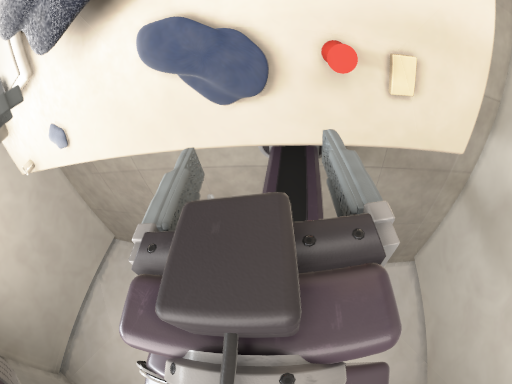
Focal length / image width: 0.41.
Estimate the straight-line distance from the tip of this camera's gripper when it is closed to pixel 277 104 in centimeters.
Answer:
32.5

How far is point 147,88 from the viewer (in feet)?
1.44

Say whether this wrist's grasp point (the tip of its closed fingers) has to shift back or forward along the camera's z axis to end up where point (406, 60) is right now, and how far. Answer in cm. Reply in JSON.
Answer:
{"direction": "forward", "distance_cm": 12.5}

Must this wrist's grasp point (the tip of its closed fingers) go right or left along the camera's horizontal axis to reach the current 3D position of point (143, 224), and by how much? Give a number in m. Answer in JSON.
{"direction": "left", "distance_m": 0.061}

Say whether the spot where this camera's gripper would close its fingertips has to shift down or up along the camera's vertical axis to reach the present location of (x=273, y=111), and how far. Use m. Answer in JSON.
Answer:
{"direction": "up", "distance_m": 0.151}

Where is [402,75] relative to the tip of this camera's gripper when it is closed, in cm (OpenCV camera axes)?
(29.3, -20.5, 14.9)

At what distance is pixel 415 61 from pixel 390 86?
83 mm

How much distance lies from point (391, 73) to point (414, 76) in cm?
5.5

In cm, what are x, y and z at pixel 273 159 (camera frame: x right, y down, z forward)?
(8.3, -15.4, 98.2)

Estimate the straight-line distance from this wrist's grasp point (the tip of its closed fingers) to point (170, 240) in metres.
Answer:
0.10

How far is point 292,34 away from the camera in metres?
0.32

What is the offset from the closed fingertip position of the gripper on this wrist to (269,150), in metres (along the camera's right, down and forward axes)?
(0.072, -0.198, 0.980)

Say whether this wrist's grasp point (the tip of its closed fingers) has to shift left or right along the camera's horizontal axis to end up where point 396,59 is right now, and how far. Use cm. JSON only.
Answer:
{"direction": "right", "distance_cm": 27.1}

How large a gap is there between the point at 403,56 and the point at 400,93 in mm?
82

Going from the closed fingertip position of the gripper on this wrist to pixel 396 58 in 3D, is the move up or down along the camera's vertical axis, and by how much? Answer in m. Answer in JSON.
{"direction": "up", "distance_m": 0.230}

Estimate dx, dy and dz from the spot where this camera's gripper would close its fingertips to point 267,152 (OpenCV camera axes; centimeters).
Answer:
(6.1, -18.9, 99.1)

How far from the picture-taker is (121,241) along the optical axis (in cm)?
321.8

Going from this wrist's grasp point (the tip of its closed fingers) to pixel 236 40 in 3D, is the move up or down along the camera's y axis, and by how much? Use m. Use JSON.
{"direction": "up", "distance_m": 0.256}

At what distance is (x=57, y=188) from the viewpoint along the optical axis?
2022 mm

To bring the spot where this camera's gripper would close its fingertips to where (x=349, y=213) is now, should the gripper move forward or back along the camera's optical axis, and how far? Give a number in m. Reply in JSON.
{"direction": "back", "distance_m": 0.057}
